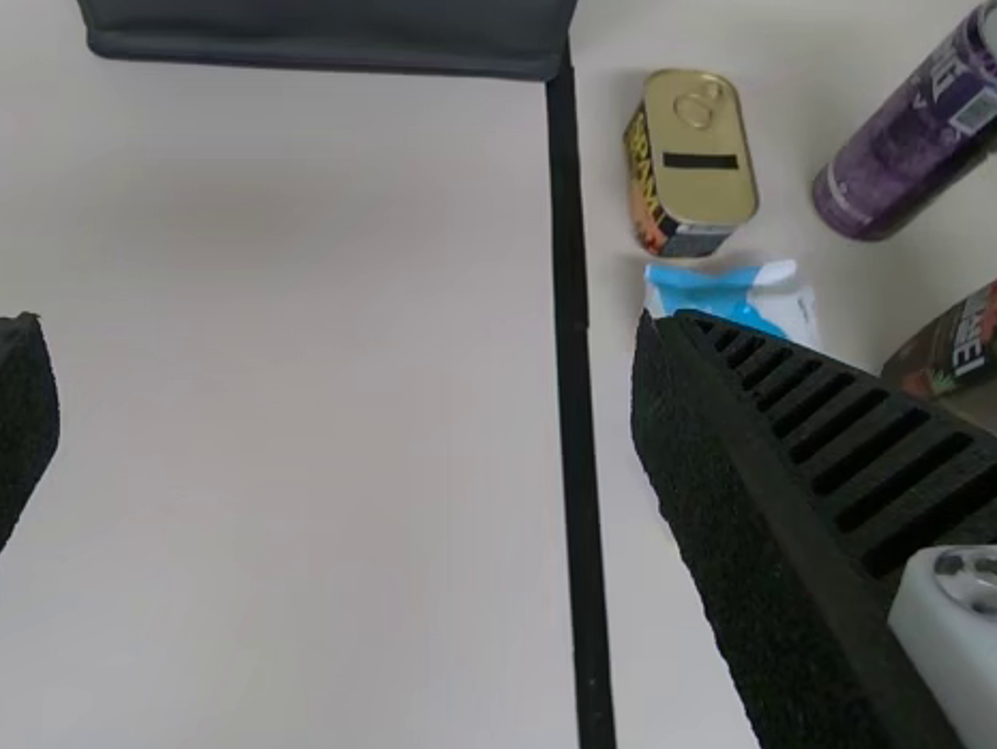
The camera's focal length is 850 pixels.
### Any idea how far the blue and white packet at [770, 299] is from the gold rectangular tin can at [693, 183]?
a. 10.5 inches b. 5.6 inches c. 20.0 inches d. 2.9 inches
d

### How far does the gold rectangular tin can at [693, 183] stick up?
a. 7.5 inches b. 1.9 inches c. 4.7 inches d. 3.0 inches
b

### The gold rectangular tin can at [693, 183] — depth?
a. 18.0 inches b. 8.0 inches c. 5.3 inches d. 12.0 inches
a

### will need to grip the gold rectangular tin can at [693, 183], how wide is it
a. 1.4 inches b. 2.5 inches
b

